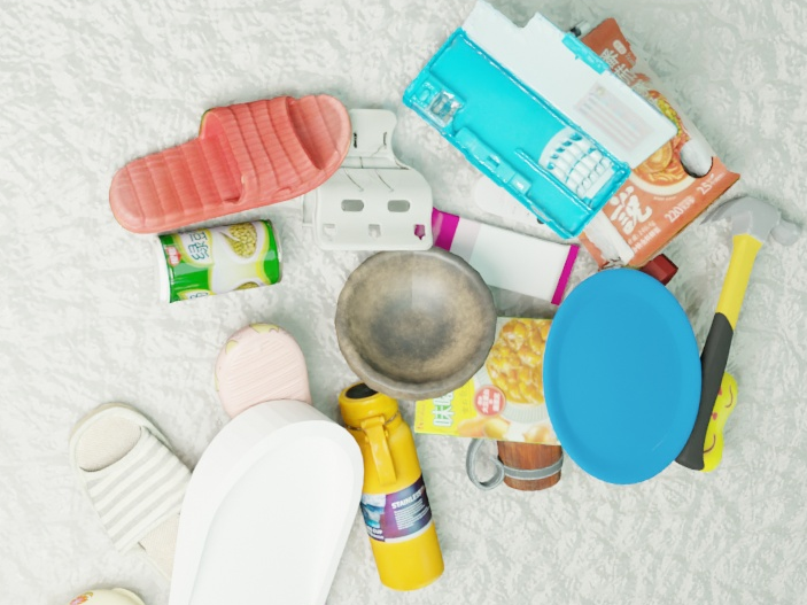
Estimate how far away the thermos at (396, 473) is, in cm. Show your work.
Edges: (361, 382), (411, 590)
Actual size parallel to the image plane ~ 23.4 cm
Apparent size = sqrt((411 - 361)**2 + (590 - 382)**2) = 214 px
Focal length ~ 1050 px
Distance = focal length * actual size / apparent size = 1050 * 23.4 / 214 = 114.8 cm
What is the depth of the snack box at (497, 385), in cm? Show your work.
Edges: (413, 427), (552, 427)
Actual size parallel to the image plane ~ 14.9 cm
Apparent size = 552 - 413 = 139 px
Distance = focal length * actual size / apparent size = 1050 * 14.9 / 139 = 112.6 cm
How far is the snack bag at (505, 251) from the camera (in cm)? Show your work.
Edges: (432, 235), (572, 272)
Actual size parallel to the image plane ~ 15.6 cm
Apparent size = sqrt((572 - 432)**2 + (272 - 235)**2) = 145 px
Distance = focal length * actual size / apparent size = 1050 * 15.6 / 145 = 113.0 cm
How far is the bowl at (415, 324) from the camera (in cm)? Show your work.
Edges: (334, 321), (496, 321)
Actual size parallel to the image plane ~ 16.6 cm
Apparent size = 496 - 334 = 162 px
Distance = focal length * actual size / apparent size = 1050 * 16.6 / 162 = 107.6 cm
